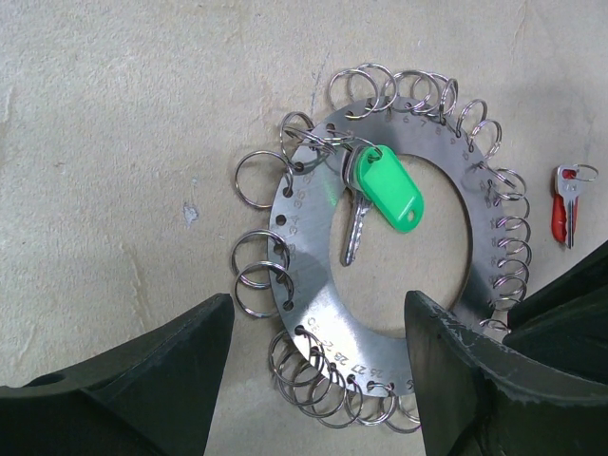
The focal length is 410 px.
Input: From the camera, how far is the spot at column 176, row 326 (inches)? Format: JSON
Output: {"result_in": 4.2}
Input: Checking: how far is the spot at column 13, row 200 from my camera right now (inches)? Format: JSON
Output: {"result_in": 5.3}
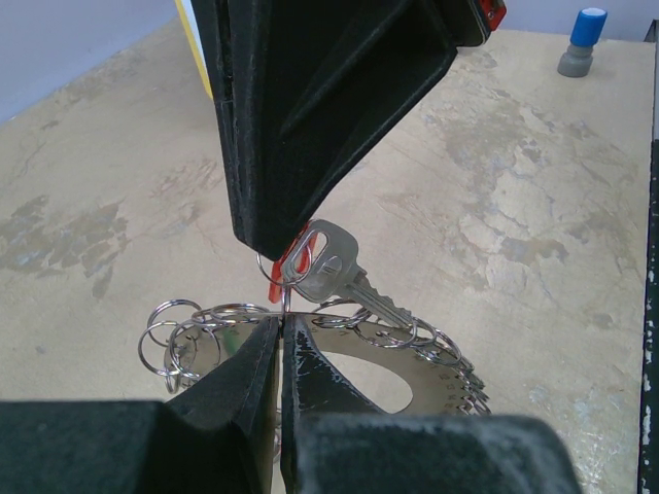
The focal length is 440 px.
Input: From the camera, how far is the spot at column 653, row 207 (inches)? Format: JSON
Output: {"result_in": 14.3}
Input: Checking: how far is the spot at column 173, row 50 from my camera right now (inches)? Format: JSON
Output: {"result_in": 25.6}
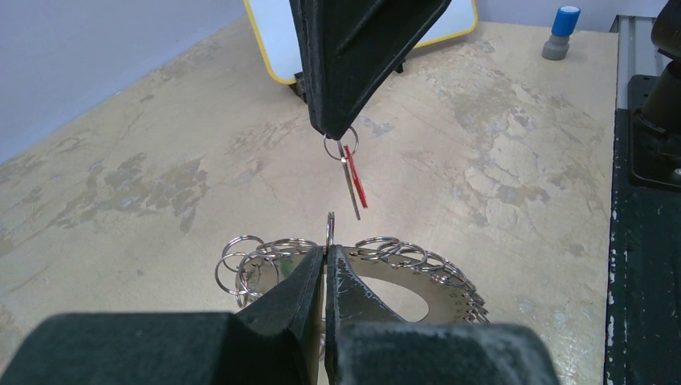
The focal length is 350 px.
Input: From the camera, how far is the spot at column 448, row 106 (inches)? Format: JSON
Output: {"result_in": 17.6}
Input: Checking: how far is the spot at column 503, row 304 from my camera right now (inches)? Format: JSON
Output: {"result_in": 10.4}
